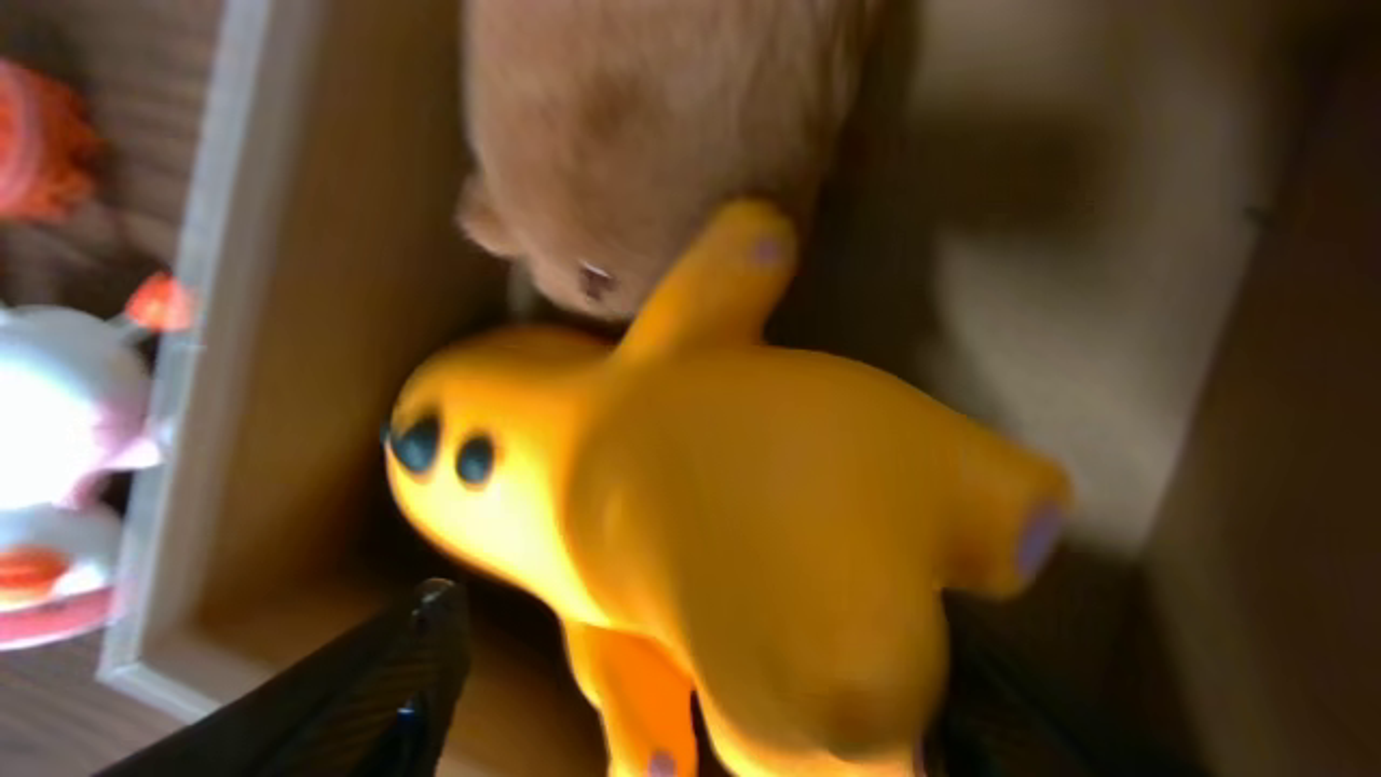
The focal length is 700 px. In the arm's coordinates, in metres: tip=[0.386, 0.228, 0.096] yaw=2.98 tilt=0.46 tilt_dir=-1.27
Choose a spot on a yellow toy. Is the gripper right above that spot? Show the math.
Yellow toy: at (698, 478)
Where the gripper would land: (682, 642)
Offset right in the image ~ 0.002 m
Offset up in the image ~ 0.023 m
Image right, in the arm's axes = (cos(yaw), sin(yaw)) = (cos(2.98), sin(2.98)) = (-0.987, 0.161)
Image up, in the arm's axes = (-sin(yaw), cos(yaw)) = (-0.161, -0.987)
Move = offset right * image right + offset up * image up = 0.002 * (-0.987, 0.161) + 0.023 * (-0.161, -0.987) = (-0.006, -0.022) m
Goal = tip + move = (0.386, 0.228) + (-0.006, -0.022) = (0.380, 0.206) m
Length of the move = sqrt((-0.006)**2 + (-0.022)**2) = 0.023 m
Lined up (within 0.02 m)? 0.023 >= 0.02, so no
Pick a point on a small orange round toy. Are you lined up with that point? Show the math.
Small orange round toy: at (50, 143)
Where the gripper would land: (682, 642)
Offset right in the image ~ -0.225 m
Offset up in the image ~ 0.109 m
Image right, in the arm's axes = (cos(yaw), sin(yaw)) = (cos(2.98), sin(2.98)) = (-0.987, 0.161)
Image up, in the arm's axes = (-sin(yaw), cos(yaw)) = (-0.161, -0.987)
Move = offset right * image right + offset up * image up = -0.225 * (-0.987, 0.161) + 0.109 * (-0.161, -0.987) = (0.205, -0.144) m
Goal = tip + move = (0.386, 0.228) + (0.205, -0.144) = (0.591, 0.084) m
Length of the move = sqrt(0.205**2 + (-0.144)**2) = 0.251 m
Lined up (within 0.02 m)? 0.251 >= 0.02, so no
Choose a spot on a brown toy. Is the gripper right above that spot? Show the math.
Brown toy: at (659, 106)
Where the gripper would land: (682, 642)
Offset right in the image ~ -0.009 m
Offset up in the image ~ 0.082 m
Image right, in the arm's axes = (cos(yaw), sin(yaw)) = (cos(2.98), sin(2.98)) = (-0.987, 0.161)
Image up, in the arm's axes = (-sin(yaw), cos(yaw)) = (-0.161, -0.987)
Move = offset right * image right + offset up * image up = -0.009 * (-0.987, 0.161) + 0.082 * (-0.161, -0.987) = (-0.004, -0.082) m
Goal = tip + move = (0.386, 0.228) + (-0.004, -0.082) = (0.382, 0.146) m
Length of the move = sqrt((-0.004)**2 + (-0.082)**2) = 0.082 m
Lined up (within 0.02 m)? 0.082 >= 0.02, so no
